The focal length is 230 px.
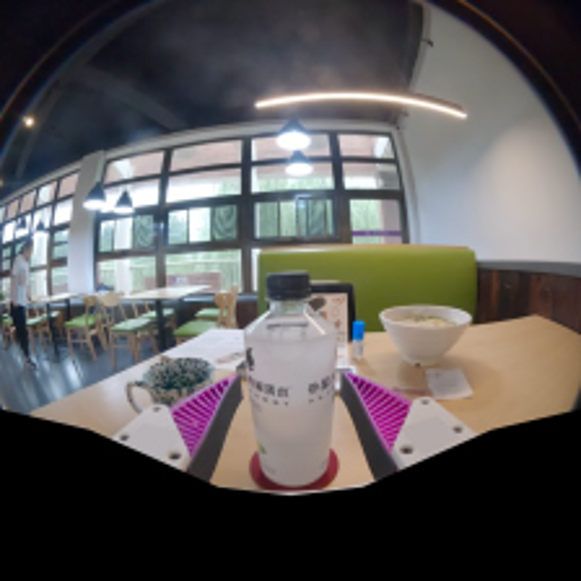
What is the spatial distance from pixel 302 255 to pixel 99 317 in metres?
2.66

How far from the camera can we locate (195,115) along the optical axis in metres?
2.20

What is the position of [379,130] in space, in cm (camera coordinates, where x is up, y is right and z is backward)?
(227.5, 126.5, -246.7)

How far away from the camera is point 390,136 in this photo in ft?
8.15

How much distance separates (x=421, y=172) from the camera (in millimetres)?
1935

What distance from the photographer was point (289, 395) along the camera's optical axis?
0.412 feet

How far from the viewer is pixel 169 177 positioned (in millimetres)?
2703

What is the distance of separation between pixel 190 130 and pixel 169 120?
0.45m

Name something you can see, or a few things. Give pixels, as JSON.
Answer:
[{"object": "white cup", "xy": [175, 385]}, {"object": "white bowl", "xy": [426, 330]}, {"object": "red coaster", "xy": [252, 475]}, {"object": "wooden table", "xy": [507, 377]}, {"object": "clear water bottle", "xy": [291, 411]}]

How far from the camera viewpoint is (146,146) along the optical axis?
2.38m

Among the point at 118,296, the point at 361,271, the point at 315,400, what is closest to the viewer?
the point at 315,400

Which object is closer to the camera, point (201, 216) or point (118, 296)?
point (118, 296)

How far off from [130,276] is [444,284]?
3.83 m

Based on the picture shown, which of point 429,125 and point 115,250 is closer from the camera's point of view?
point 429,125

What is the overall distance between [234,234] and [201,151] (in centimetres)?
142.0

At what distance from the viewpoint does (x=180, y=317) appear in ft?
8.67

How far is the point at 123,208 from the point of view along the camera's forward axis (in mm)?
2216

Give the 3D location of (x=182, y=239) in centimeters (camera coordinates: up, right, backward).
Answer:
(69.1, -152.8, -286.6)
